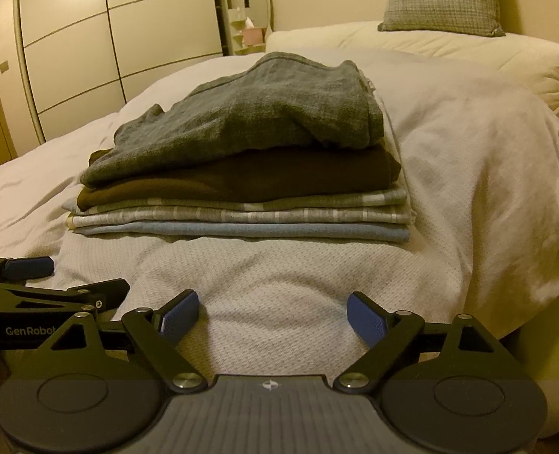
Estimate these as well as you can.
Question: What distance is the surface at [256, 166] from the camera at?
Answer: 16.5 cm

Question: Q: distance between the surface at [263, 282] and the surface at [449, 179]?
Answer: 16.6 cm

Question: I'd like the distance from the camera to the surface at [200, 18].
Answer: 186.8 cm

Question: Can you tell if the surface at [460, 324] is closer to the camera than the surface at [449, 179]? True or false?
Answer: true

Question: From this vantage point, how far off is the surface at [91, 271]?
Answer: 17.1 cm

